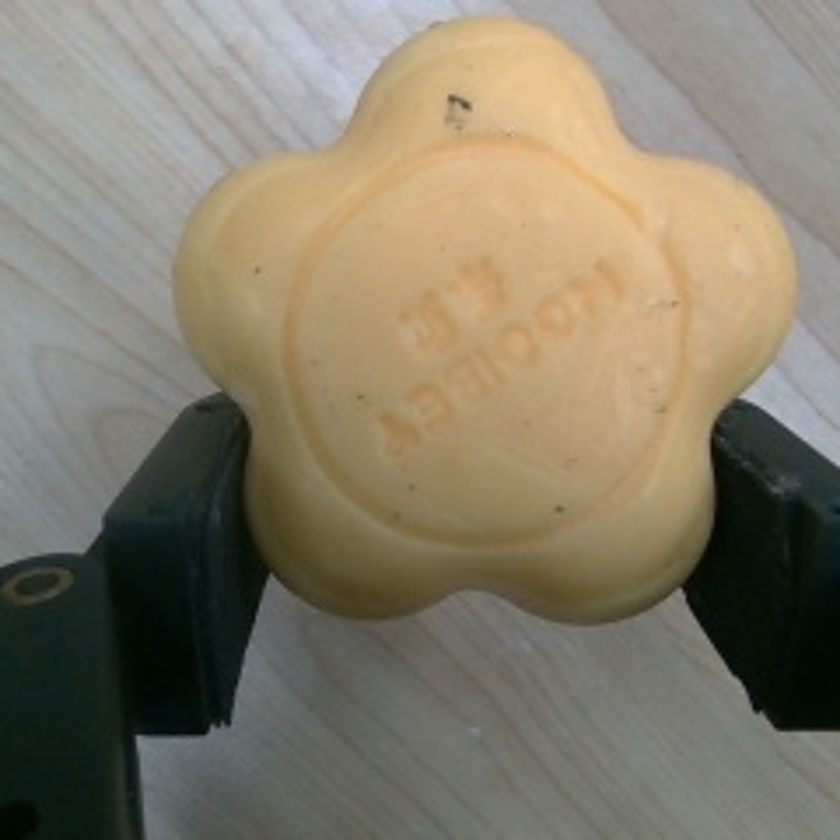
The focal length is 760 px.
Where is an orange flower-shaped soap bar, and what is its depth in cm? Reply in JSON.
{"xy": [488, 292], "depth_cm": 6.9}
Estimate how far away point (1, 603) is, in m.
0.065
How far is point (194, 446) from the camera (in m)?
0.081
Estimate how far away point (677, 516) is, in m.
0.077
